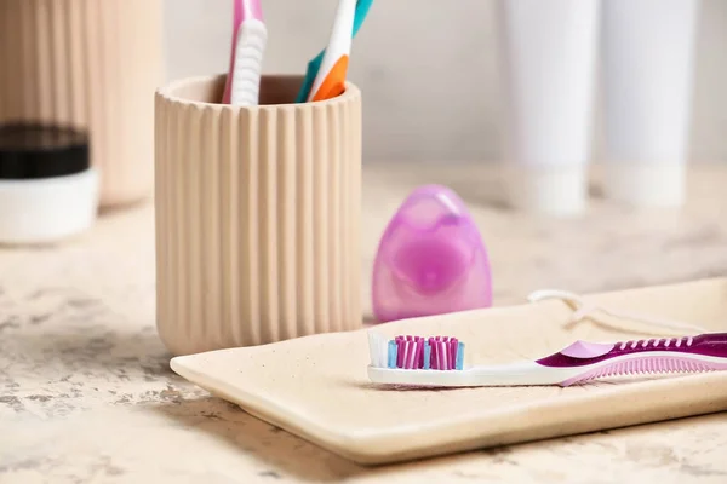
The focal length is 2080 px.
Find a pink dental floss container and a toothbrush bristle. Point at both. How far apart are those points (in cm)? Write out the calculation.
Pink dental floss container: pixel (430, 259), depth ≈ 79.4 cm
Toothbrush bristle: pixel (416, 352), depth ≈ 70.5 cm
Gap in the image plane ≈ 3.2 cm
Depth gap = 79.4 − 70.5 = 8.9 cm
Straight-line distance = √(gap in the image plane² + depth gap²) = √(3.2² + 8.9²) = 9.5 cm
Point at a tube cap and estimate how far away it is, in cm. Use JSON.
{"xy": [548, 189], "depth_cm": 97.2}
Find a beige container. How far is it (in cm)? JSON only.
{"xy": [255, 214], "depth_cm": 73.4}
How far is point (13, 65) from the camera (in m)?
0.93
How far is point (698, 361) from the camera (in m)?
0.71
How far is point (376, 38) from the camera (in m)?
1.04
